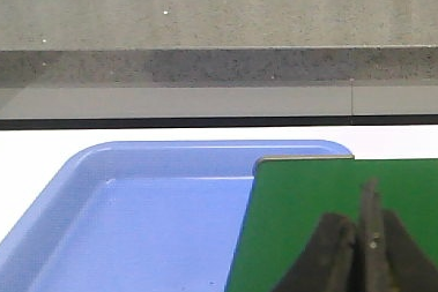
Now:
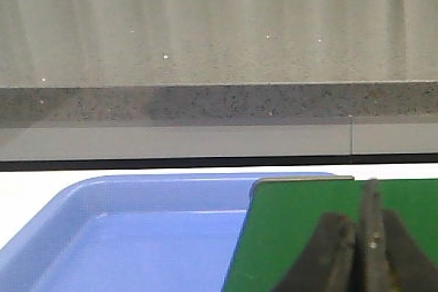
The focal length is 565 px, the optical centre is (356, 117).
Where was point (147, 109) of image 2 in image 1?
[149, 71]
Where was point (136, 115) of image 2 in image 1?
[139, 78]
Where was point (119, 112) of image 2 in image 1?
[121, 74]
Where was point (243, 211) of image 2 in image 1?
[248, 181]
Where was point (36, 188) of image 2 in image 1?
[41, 150]
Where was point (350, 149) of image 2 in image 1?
[351, 110]
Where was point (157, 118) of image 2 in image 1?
[160, 80]
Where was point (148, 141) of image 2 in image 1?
[152, 102]
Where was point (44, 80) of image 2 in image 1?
[45, 41]
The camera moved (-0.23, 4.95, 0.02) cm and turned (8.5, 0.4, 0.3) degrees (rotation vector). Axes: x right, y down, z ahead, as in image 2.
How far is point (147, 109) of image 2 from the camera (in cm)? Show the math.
Match in image 1: (149, 71)
Lens distortion: small
Without the rotation = (149, 71) rotated by (-8.5, -0.4, -0.3) degrees = (145, 156)
Disparity in y = 156 - 109 = 47 px
Pixels from centre = 156 - 117 = 39 px
Depth = (focal length × move down - pixels from centre × move ahead) / disparity = (565 × 4.95 - 39 × 0.02) / 47 = (2796.75 - 0.78) / 47 = 2795.97 / 47 = 59.5 cm
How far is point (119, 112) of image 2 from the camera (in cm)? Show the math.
Match in image 1: (121, 74)
Lens distortion: small
Without the rotation = (121, 74) rotated by (-8.5, -0.4, -0.3) degrees = (116, 159)
Disparity in y = 159 - 112 = 47 px
Pixels from centre = 159 - 117 = 42 px
Depth = (focal length × move down - pixels from centre × move ahead) / disparity = (565 × 4.95 - 42 × 0.02) / 47 = (2796.75 - 0.84) / 47 = 2795.91 / 47 = 59.5 cm
